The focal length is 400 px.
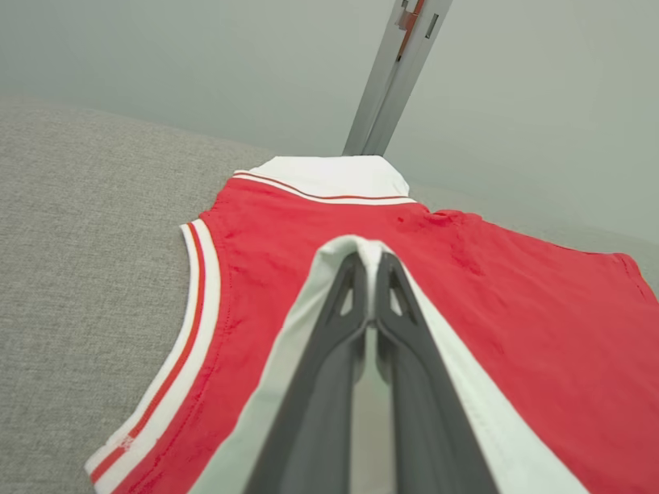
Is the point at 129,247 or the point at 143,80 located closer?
the point at 129,247

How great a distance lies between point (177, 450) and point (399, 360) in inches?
5.22

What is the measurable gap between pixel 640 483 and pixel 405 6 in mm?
609

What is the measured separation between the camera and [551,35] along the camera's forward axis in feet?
1.943

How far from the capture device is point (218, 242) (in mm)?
249

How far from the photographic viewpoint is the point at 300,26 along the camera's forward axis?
0.571m

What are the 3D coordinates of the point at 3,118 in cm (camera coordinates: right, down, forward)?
(-24.6, -9.8, 30.3)

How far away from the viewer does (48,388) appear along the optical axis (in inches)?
6.58

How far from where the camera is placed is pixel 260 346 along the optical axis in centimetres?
20.6

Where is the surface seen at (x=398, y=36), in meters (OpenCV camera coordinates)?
(0.107, -0.323, 0.586)

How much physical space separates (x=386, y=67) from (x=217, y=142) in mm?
364

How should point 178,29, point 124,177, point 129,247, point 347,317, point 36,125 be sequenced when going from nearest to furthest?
point 347,317
point 129,247
point 124,177
point 36,125
point 178,29

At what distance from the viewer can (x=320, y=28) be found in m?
0.573

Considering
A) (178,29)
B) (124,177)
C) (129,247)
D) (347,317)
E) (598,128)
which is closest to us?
(347,317)

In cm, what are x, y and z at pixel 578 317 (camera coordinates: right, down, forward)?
(20.5, 5.9, 30.5)

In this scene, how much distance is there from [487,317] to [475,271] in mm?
48

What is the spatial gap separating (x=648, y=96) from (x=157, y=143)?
0.829 metres

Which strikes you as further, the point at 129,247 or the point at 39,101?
the point at 39,101

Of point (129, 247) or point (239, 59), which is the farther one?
point (239, 59)

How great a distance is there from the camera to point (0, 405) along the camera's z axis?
158 mm

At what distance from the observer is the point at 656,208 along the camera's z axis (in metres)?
0.843

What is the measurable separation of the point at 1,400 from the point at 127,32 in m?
0.567

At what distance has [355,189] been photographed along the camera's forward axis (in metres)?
0.343
